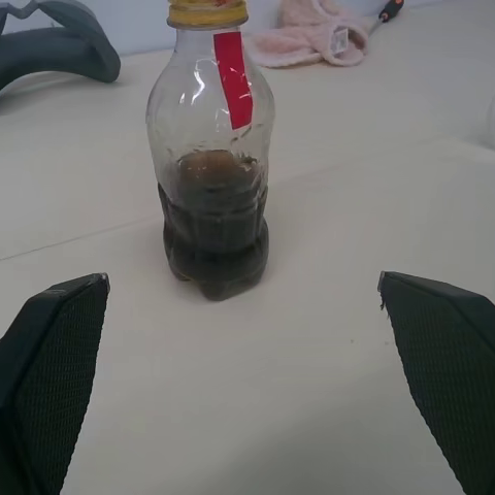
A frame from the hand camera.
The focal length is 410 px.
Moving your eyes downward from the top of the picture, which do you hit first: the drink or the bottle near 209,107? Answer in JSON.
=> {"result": "the bottle"}
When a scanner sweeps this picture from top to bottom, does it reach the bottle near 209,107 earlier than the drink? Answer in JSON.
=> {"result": "yes"}
